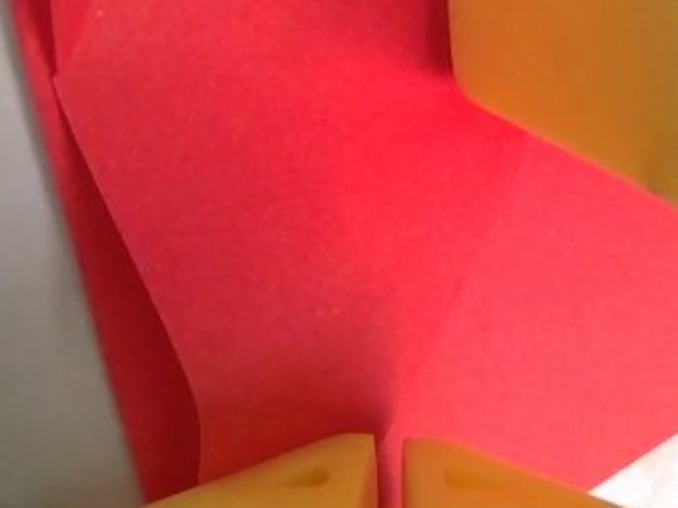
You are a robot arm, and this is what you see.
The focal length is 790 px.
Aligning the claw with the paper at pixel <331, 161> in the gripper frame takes 0.6 cm left and 3.6 cm up.
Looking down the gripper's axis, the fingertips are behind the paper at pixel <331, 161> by 1.1 cm.
